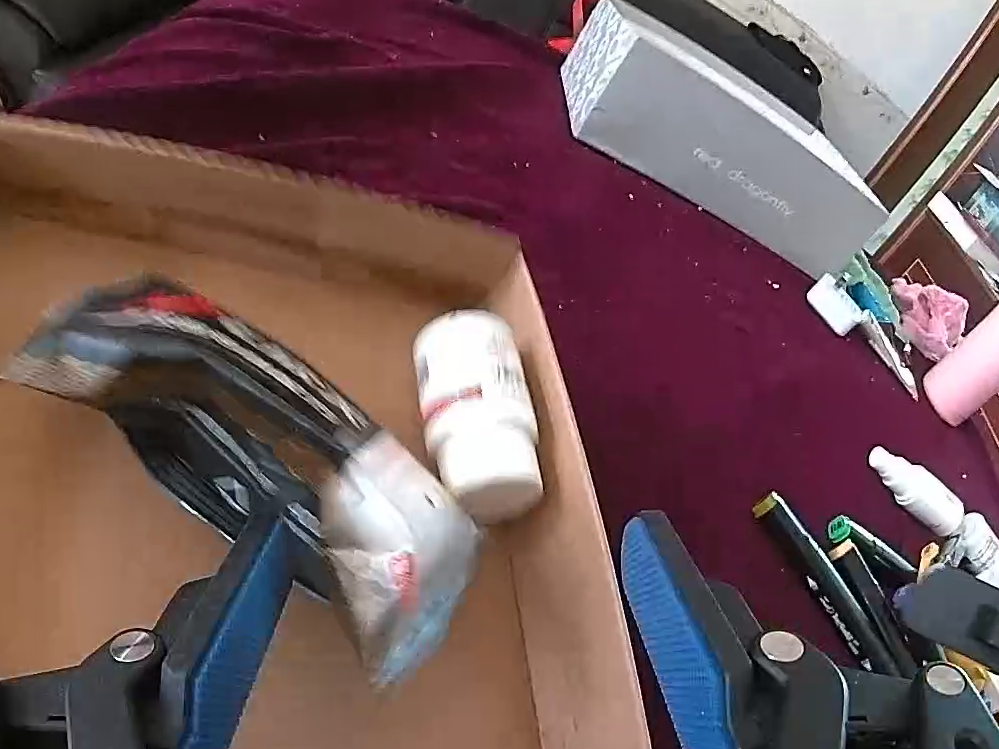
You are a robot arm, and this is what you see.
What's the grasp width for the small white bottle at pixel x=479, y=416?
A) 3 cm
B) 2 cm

A)

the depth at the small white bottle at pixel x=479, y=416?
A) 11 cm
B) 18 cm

B)

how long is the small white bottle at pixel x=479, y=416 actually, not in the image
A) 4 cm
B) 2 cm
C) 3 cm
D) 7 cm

D)

